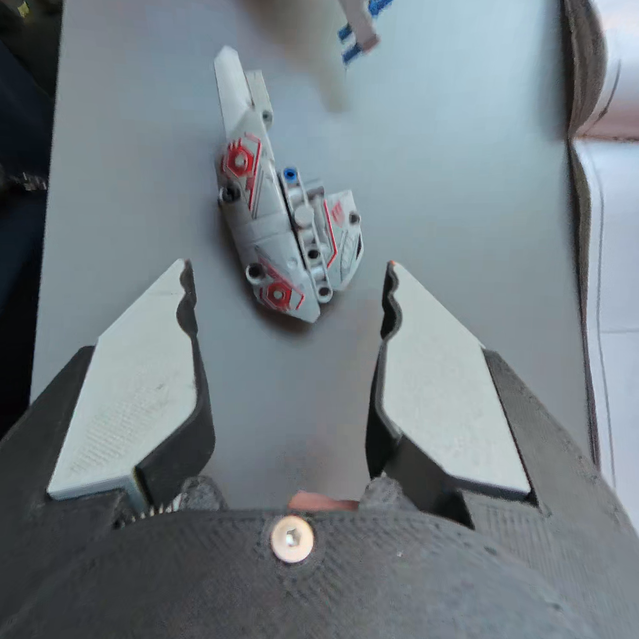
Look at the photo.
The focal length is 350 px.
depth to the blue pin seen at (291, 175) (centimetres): 13.6
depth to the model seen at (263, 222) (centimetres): 13.2
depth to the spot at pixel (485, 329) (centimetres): 17.4
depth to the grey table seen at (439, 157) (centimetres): 17.1
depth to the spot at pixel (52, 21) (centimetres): 30.3
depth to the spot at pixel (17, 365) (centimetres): 20.7
